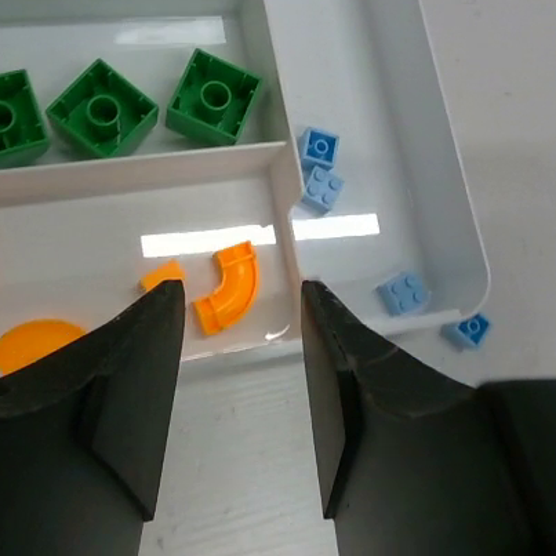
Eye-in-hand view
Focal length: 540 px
In this wrist-cam shot, is the tray @ <433, 156> right of the fingers? yes
How deep is the tray @ <433, 156> relative to the fingertips, in the gripper's pointing direction? 10.0 cm
